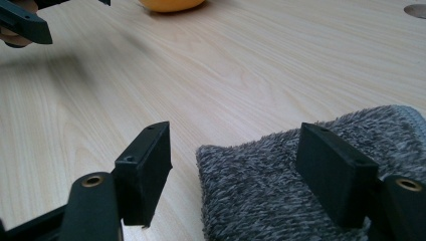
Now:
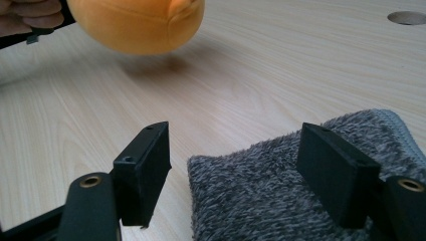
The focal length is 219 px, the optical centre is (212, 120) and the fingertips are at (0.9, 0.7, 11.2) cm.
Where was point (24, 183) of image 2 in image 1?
[23, 165]
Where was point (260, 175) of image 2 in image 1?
[273, 168]
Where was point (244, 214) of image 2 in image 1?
[257, 208]
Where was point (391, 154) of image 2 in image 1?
[411, 152]
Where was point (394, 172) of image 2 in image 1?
[413, 171]
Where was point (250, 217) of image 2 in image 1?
[264, 212]
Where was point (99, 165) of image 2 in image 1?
[102, 149]
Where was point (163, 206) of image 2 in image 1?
[168, 195]
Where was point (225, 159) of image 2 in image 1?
[236, 150]
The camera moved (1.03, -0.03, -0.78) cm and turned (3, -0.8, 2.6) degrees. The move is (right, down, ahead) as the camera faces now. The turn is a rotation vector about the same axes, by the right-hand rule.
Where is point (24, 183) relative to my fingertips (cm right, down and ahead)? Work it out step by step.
Match in image 1: (23, 165)
Lens distortion: small
Without the rotation = (23, 165) rotated by (-3, 0.8, -2.6) degrees = (28, 185)
Shift in x = 28 − 24 = 4 px, too small to triangulate
Estimated depth ≈ 19.6 cm
Right of the camera ≈ -17.0 cm
Down from the camera ≈ 5.7 cm
Offset = (right, down, depth) − fingertips = (-17.0, 5.7, 19.6) − (0.9, 0.7, 11.2) = (-17.9, 5.0, 8.4) cm
Between the fingers? no
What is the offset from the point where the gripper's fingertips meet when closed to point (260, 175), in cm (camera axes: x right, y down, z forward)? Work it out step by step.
Match in image 1: (273, 168)
Lens distortion: small
Without the rotation = (273, 168) rotated by (-3, 0.8, -2.6) degrees = (280, 177)
Shift in x = 280 − 260 = 20 px
Pixels from centre = 280 − 212 = 68 px
Depth = (focal length × move right − pixels from centre × move ahead) ÷ shift = (219 × 1.03 − 68 × (-0.78)) ÷ 20 = (225.57 − (-53.04)) ÷ 20 = 278.61 ÷ 20 = 13.9 cm
Right of the camera = (x − centre x) × depth ÷ focal length = (260 − 212) × 13.9 ÷ 219 = 3.0 cm
Down from the camera = (y − centre y) × depth ÷ focal length = (175 − 120) × 13.9 ÷ 219 = 3.5 cm
Offset = (right, down, depth) − fingertips = (3.0, 3.5, 13.9) − (0.9, 0.7, 11.2) = (2.1, 2.8, 2.7) cm
Between the fingers? no
